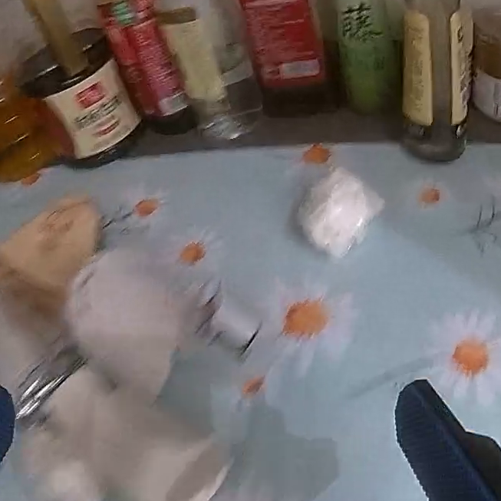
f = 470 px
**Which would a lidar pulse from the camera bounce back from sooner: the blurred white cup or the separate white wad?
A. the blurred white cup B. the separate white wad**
A

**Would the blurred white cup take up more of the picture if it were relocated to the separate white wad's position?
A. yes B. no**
B

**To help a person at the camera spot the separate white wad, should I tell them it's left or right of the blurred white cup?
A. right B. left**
A

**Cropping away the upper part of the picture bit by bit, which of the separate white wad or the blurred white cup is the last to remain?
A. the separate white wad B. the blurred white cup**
B

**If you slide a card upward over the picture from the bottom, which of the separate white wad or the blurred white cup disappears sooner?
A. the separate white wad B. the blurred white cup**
B

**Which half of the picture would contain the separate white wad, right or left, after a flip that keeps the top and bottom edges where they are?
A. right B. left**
B

